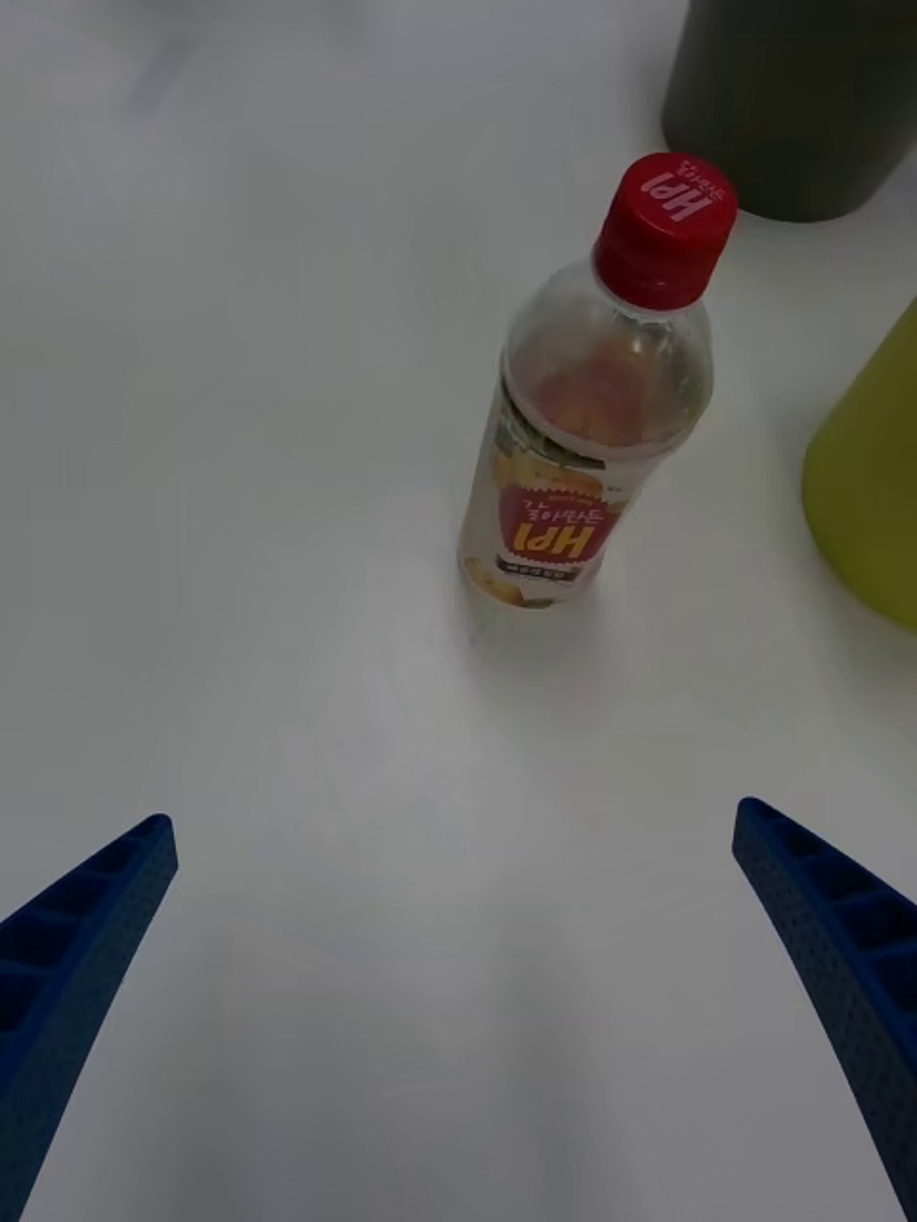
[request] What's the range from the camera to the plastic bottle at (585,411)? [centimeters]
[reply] Roughly 21.8 centimeters.
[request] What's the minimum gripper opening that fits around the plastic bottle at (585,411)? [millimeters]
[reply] Roughly 62 millimeters.
